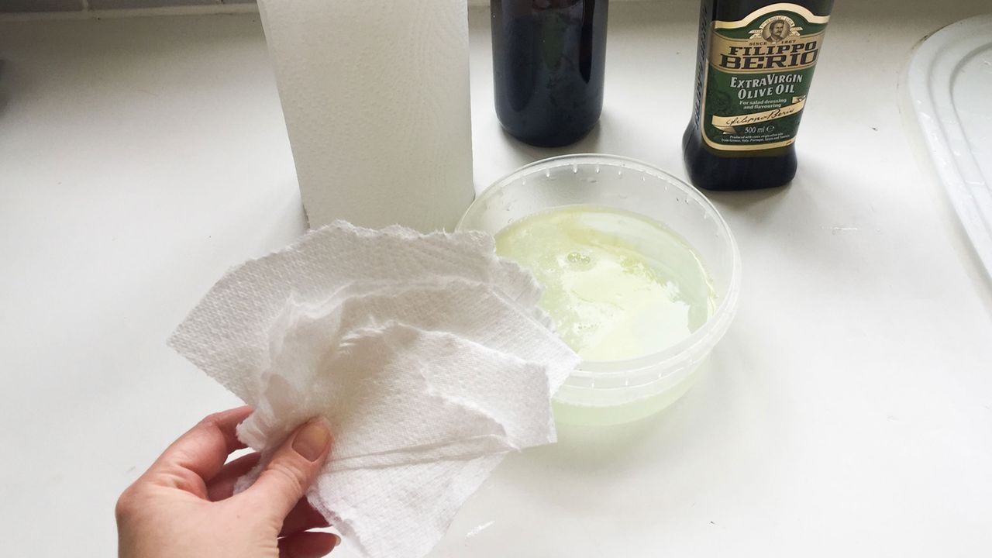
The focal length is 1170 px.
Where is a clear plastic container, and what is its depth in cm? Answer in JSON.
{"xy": [647, 201], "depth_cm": 64.7}
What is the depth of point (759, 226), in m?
0.672
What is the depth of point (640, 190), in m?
0.647
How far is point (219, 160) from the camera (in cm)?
72.6
